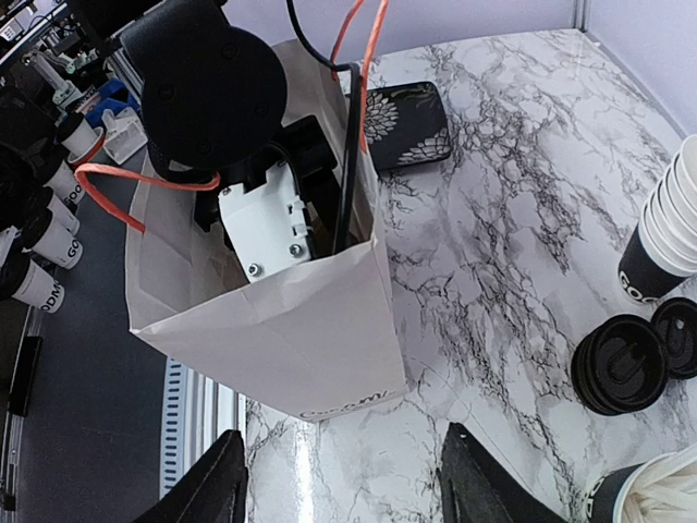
distance camera the spot at pixel <463, 85>
[a] 58.0 centimetres [b] 85.4 centimetres [c] 125.7 centimetres
Answer: [a]
distance camera the spot at pixel <115, 268>
[a] 203.8 centimetres [b] 31.1 centimetres [c] 58.2 centimetres [d] 108.9 centimetres
Answer: [c]
distance camera the spot at pixel <188, 234>
[a] 23.8 centimetres [b] 13.4 centimetres
Answer: [a]
